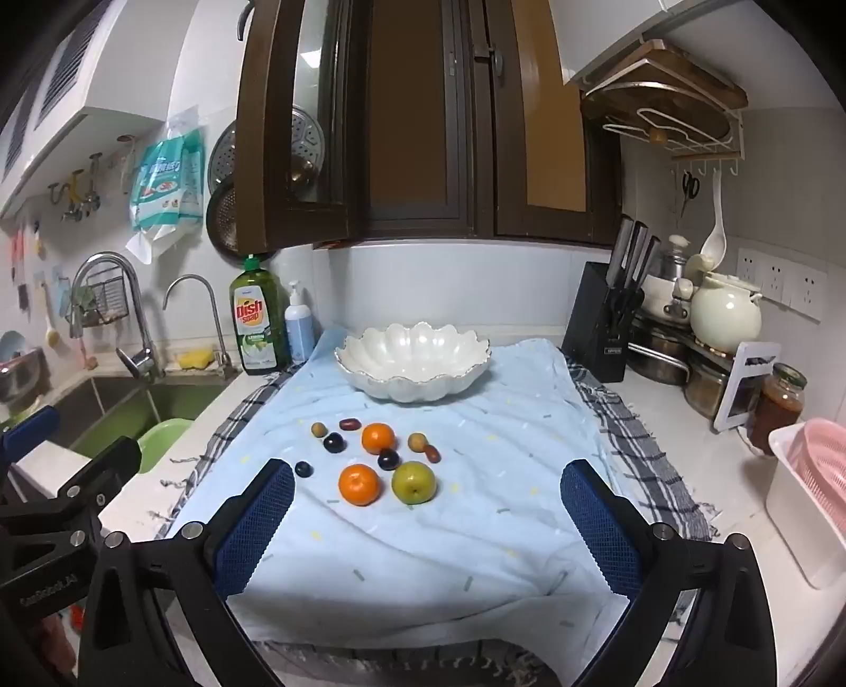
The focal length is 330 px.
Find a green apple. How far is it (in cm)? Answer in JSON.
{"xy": [412, 483], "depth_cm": 32.2}
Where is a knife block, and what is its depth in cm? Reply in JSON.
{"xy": [591, 344], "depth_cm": 58.8}
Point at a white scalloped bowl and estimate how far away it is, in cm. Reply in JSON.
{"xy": [397, 363], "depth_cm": 67.1}
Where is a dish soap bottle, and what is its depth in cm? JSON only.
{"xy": [259, 332], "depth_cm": 60.9}
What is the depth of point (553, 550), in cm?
25.2
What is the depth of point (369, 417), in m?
0.497
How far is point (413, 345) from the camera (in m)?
0.704
